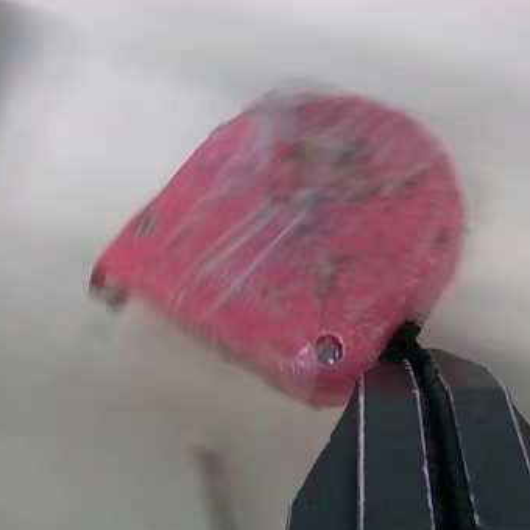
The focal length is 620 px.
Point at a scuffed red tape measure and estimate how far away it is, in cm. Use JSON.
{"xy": [304, 234], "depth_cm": 10.3}
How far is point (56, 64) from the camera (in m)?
0.140
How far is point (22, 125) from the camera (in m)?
0.136
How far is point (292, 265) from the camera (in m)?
0.102
